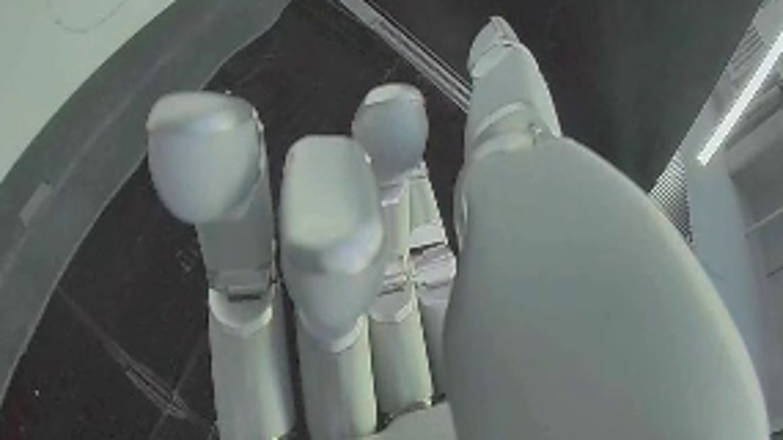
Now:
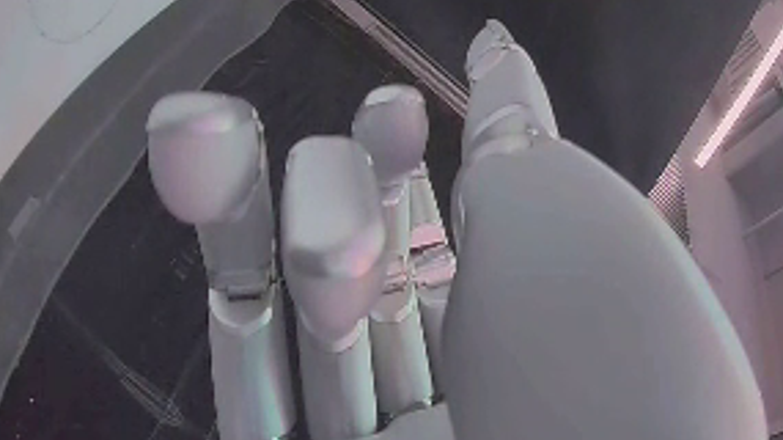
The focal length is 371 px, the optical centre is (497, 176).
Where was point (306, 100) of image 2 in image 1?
[310, 95]
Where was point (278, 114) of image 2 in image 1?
[283, 109]
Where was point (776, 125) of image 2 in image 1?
[778, 122]
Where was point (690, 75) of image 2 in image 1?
[693, 72]
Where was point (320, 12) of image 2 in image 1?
[324, 8]
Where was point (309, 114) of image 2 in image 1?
[313, 109]
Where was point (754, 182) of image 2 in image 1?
[756, 180]
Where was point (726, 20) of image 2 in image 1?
[728, 17]
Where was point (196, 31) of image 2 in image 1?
[205, 23]
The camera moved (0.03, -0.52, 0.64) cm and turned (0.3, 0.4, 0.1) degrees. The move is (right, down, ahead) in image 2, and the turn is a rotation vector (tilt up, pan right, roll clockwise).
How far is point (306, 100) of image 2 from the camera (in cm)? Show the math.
Same point in image 1: (310, 95)
Lens distortion: too large to triangulate
Depth ≈ 75.3 cm
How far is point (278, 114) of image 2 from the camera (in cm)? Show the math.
Same point in image 1: (283, 109)
Lens distortion: too large to triangulate
Depth ≈ 70.1 cm
